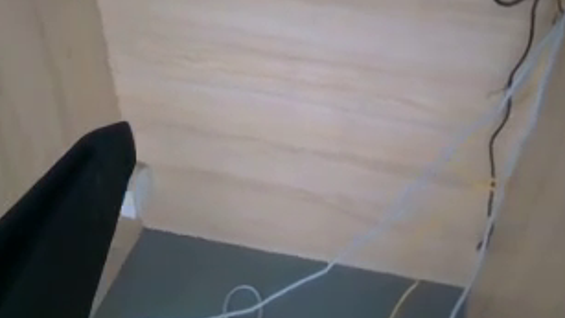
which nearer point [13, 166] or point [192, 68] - point [13, 166]
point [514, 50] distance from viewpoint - 89.5 cm
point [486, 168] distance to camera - 104.8 cm
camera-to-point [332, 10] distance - 93.0 cm
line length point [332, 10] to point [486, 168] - 39.4 cm
